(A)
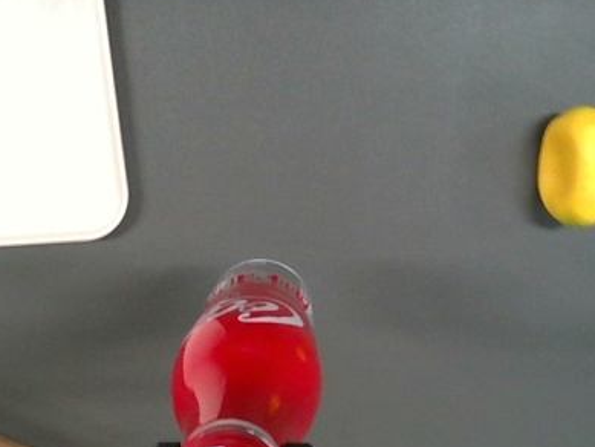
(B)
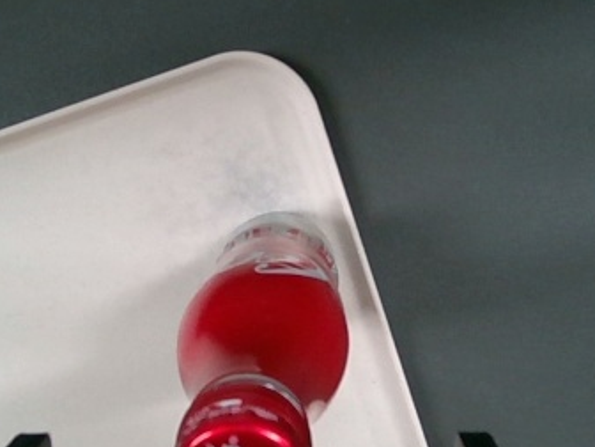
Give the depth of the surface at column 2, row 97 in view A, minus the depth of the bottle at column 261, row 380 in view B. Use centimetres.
26.2 centimeters
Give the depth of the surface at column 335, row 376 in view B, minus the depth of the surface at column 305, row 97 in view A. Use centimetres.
-22.5 centimeters
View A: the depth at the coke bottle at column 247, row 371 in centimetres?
around 17.3 centimeters
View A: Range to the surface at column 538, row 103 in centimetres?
around 43.9 centimeters
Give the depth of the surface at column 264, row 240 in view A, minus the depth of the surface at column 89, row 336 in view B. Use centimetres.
13.2 centimeters
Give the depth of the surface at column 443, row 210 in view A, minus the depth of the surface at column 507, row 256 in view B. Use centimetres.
13.8 centimeters
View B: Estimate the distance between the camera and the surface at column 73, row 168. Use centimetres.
around 30.2 centimeters
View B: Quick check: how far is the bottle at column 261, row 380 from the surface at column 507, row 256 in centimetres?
around 19.5 centimeters
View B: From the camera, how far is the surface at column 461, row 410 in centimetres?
around 32.3 centimeters
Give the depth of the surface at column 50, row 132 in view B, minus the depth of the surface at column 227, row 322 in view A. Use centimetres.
10.4 centimeters
